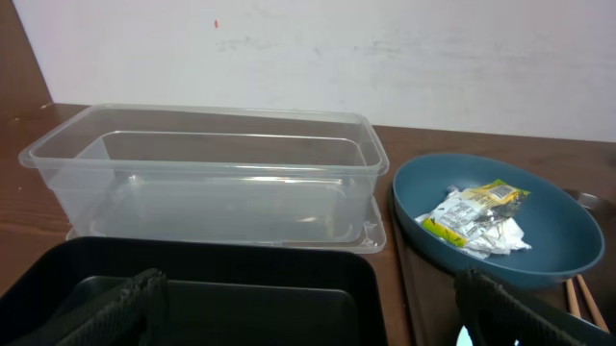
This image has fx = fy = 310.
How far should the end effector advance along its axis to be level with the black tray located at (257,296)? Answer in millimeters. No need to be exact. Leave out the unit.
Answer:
133
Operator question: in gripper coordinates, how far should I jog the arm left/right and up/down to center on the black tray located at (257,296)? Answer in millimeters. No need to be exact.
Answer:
47 left, 151 down
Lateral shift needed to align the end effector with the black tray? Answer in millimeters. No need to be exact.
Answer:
47 left
